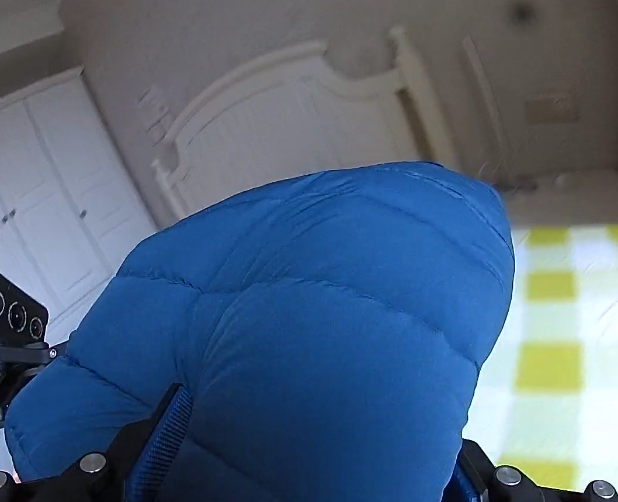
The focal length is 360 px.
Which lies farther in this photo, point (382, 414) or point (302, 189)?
point (302, 189)

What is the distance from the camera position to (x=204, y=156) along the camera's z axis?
5.147 feet

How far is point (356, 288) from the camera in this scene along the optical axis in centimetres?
9.7

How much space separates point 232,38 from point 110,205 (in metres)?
1.207

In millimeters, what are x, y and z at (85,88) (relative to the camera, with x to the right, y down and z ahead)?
(-1348, -1071, 1770)

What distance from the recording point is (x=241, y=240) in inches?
5.02

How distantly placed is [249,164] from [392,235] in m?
1.426

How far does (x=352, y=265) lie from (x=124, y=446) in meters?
0.080

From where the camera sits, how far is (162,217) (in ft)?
6.649

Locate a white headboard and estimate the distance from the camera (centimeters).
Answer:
(291, 124), 127.0 centimeters

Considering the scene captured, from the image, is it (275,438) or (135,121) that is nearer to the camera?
(275,438)

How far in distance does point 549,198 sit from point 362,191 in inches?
34.14

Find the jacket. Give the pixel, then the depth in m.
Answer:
(320, 328), 0.088 m

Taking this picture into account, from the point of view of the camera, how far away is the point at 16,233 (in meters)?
1.435

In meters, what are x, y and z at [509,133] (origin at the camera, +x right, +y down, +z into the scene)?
(0.588, -0.367, 0.915)

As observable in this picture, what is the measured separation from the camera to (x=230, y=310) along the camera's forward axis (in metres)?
0.104

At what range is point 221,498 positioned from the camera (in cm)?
6.6

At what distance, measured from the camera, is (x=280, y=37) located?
113.7 centimetres

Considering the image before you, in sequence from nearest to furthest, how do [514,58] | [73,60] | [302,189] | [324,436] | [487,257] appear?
[324,436]
[487,257]
[302,189]
[514,58]
[73,60]
